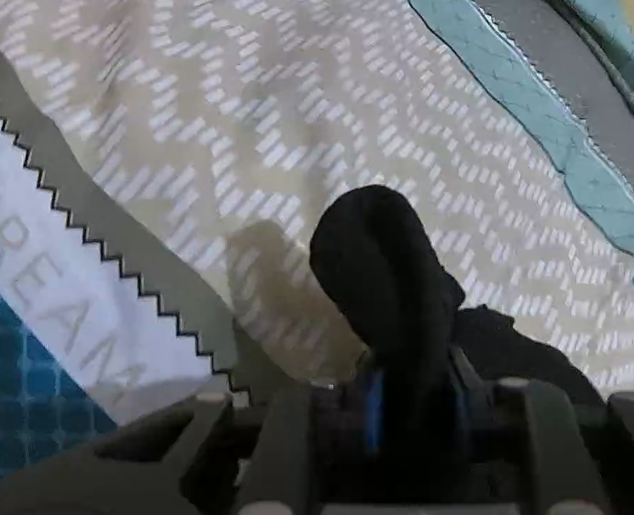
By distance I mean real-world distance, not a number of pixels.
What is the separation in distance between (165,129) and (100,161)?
3.2 cm

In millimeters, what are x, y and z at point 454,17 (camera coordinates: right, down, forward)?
(103, -191, 373)

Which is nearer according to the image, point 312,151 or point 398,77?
point 312,151

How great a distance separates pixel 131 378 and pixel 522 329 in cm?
21.1

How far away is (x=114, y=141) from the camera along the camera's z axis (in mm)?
198

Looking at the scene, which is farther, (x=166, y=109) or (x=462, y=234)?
(x=462, y=234)

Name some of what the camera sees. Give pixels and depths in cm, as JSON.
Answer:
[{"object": "pale teal quilted strip", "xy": [464, 36], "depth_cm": 37.0}]

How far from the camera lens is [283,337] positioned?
20.6cm

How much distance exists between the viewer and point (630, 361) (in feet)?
1.099

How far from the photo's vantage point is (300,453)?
2.98 inches

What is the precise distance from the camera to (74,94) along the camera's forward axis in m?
0.198

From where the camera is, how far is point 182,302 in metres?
0.190

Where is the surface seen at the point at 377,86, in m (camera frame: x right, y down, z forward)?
(0.033, -0.097, 0.286)

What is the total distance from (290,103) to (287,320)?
108mm

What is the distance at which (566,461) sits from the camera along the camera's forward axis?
0.066 meters

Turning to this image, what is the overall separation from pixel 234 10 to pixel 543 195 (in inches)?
9.33

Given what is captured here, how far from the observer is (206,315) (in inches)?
7.59
